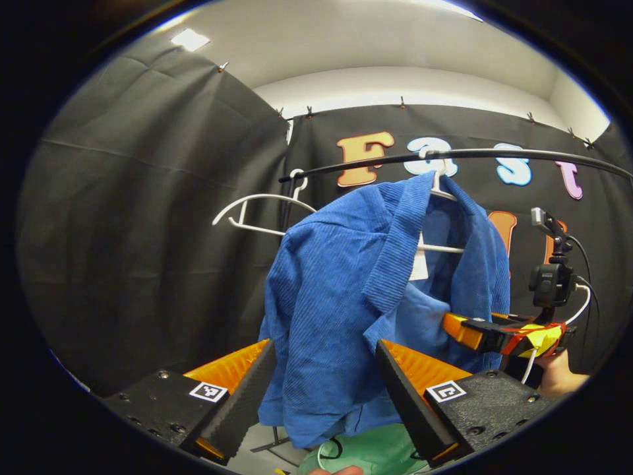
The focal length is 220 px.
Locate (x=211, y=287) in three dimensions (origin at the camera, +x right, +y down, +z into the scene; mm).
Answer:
(-394, 212, 702)

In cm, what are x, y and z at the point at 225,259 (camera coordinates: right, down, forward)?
(-35.6, 9.6, 76.3)

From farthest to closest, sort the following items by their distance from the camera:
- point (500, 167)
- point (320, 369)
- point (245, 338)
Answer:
point (245, 338) > point (500, 167) > point (320, 369)

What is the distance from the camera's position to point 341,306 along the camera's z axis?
9.18 inches

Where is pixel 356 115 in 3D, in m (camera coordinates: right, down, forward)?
(0.197, -0.728, 0.917)

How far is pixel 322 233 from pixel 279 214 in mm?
841

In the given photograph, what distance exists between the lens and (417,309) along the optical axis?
26.3 cm

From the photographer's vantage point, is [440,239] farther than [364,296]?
Yes

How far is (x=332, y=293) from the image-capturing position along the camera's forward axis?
0.753ft

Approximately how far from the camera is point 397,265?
224mm

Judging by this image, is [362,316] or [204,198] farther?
[204,198]

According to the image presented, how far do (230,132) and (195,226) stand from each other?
45.8 centimetres

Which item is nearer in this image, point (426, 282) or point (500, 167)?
point (426, 282)

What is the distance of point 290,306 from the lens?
0.24m

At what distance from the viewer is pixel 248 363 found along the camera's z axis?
0.11 meters

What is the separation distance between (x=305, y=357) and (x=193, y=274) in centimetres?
59.2

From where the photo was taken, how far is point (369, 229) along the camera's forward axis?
0.27 metres

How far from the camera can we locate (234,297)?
0.80 m

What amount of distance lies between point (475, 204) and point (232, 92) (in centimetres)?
102.1

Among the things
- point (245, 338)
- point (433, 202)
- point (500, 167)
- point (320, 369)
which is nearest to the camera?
point (320, 369)

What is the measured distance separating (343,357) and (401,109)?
1.14 meters

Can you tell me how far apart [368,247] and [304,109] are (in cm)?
125.5

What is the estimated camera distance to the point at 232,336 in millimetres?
768
